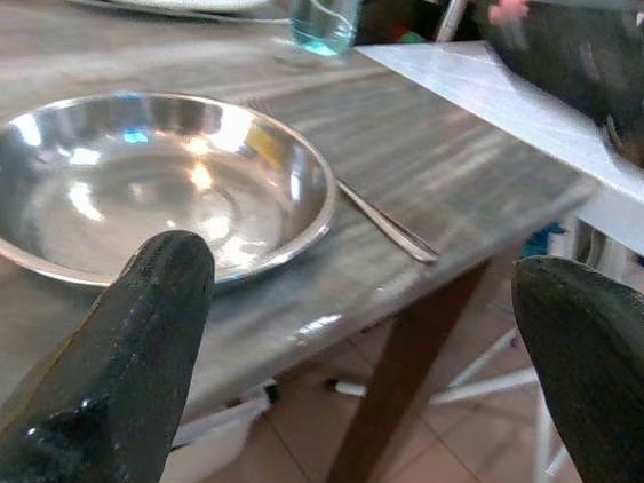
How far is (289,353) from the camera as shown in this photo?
0.623ft

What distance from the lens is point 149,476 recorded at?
7.2 centimetres

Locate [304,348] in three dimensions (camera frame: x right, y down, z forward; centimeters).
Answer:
(-0.7, 4.4, 19.4)

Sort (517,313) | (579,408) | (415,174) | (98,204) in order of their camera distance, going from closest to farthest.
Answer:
(579,408), (517,313), (98,204), (415,174)

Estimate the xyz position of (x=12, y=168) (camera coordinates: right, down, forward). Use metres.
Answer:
(-0.138, -0.032, 0.207)

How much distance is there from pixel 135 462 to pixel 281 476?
0.888 m

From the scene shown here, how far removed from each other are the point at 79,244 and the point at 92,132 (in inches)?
2.87

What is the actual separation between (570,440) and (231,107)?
24.4 centimetres

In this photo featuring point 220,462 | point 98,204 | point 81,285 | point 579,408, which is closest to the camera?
point 579,408

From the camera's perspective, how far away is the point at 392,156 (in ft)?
1.101

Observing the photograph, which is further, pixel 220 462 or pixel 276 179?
pixel 220 462

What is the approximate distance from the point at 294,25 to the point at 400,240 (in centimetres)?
35.4

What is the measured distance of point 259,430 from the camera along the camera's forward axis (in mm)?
918

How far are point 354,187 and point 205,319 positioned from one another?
7.80 inches

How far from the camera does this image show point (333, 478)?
0.770 m

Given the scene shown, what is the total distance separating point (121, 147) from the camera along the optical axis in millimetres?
253

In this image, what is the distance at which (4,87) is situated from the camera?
0.301 m

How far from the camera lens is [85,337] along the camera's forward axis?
6.5 cm

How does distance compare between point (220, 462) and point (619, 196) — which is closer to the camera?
point (619, 196)

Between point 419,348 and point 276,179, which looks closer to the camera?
point 276,179

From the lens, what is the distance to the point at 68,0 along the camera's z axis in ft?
1.494

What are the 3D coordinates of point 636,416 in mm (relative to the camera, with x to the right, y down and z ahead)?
(43, 24, 63)

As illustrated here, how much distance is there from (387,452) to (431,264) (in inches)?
19.09
